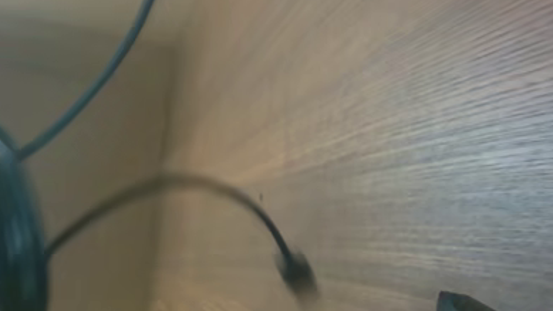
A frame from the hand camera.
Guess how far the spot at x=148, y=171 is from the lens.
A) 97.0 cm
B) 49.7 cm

A

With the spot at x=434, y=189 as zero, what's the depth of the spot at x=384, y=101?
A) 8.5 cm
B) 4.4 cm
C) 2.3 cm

B

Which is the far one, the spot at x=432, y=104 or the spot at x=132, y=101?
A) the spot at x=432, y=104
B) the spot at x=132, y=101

B

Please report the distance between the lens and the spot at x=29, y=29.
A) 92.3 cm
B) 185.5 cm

A

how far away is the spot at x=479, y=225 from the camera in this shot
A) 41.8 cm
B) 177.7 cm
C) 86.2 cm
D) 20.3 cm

D

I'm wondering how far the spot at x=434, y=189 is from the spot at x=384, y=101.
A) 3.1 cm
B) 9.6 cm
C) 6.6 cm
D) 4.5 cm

C

